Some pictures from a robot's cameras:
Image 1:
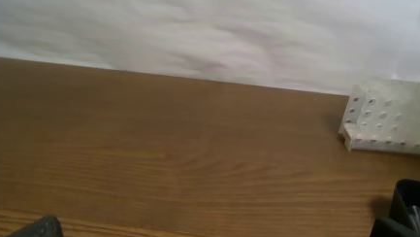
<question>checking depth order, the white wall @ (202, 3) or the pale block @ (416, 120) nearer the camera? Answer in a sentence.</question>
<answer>The pale block is nearer.</answer>
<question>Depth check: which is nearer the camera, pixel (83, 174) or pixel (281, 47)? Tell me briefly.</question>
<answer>Pixel (83, 174), it seems.</answer>
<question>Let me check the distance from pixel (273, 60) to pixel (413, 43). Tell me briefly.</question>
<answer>Estimated: 252 mm.</answer>
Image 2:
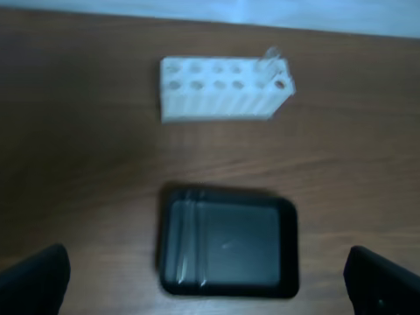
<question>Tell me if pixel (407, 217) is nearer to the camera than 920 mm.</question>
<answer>yes</answer>
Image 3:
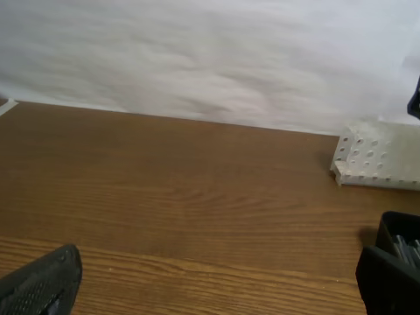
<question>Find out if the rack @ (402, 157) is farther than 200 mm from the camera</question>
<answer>yes</answer>
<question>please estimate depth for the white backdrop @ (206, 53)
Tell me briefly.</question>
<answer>575 mm.</answer>
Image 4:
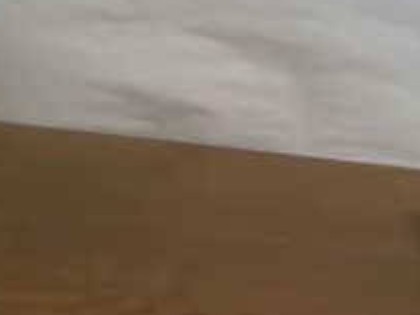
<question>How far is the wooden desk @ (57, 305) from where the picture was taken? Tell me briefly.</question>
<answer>Somewhere near 399 mm.</answer>
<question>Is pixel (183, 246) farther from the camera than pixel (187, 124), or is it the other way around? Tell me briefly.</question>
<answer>Probably pixel (187, 124).</answer>
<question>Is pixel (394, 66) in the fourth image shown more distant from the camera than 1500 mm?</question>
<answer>no</answer>
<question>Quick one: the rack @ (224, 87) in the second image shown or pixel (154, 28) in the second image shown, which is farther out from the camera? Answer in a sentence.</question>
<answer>That's pixel (154, 28) in the second image shown.</answer>
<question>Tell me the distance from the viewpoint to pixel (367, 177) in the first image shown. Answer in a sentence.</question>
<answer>Its depth is about 406 mm.</answer>
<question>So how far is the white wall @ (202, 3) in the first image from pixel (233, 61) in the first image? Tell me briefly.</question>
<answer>Straight line: 124 mm.</answer>
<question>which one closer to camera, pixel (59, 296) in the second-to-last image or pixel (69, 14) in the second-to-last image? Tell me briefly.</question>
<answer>Going with pixel (59, 296) in the second-to-last image.</answer>
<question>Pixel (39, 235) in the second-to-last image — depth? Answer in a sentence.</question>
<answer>Its depth is about 329 mm.</answer>
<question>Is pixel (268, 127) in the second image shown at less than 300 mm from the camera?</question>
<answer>no</answer>
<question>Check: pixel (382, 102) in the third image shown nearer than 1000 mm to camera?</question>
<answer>yes</answer>
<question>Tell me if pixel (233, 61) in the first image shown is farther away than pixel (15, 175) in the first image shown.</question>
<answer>yes</answer>
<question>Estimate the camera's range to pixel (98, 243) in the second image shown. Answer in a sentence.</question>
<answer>It's about 378 mm away.</answer>
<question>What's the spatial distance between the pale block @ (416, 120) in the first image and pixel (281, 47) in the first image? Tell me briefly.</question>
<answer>About 261 mm, straight-line.</answer>
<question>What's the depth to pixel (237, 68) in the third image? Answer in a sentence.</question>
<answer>Its depth is about 580 mm.</answer>
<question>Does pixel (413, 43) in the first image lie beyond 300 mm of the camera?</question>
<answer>yes</answer>
